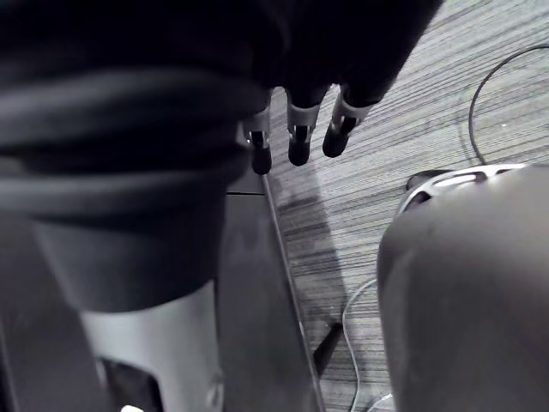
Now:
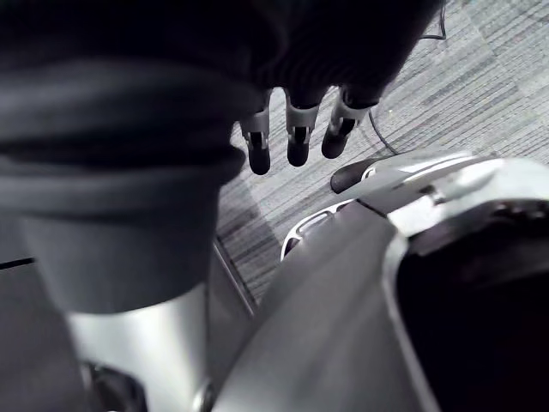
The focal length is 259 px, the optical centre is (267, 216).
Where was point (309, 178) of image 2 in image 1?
[383, 176]
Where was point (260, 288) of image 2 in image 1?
[298, 269]
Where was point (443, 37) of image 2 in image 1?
out of view
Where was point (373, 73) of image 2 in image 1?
on the gripper
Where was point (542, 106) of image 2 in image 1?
out of view
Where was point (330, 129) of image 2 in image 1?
on the gripper
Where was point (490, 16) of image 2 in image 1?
out of view
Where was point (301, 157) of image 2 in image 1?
on the gripper
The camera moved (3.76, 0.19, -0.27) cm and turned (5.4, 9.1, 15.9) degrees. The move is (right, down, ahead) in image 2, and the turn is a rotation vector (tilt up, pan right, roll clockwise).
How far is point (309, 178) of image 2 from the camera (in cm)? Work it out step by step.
In image 1: (383, 176)
Lens distortion: small
Corrected for the turn = (383, 176) rotated by (-5.4, -9.1, -15.9) degrees = (325, 179)
Shift in x = 325 - 309 = 16 px
Pixels from centre = 325 - 267 = 58 px
Depth = (focal length * move right - pixels from centre * move ahead) / shift = (259 * 3.76 - 58 * (-0.27)) / 16 = (973.84 - (-15.66)) / 16 = 989.5 / 16 = 61.8 cm
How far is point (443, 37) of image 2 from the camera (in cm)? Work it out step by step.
In image 1: out of view, so can't triangulate
Estimated depth: about 50.6 cm
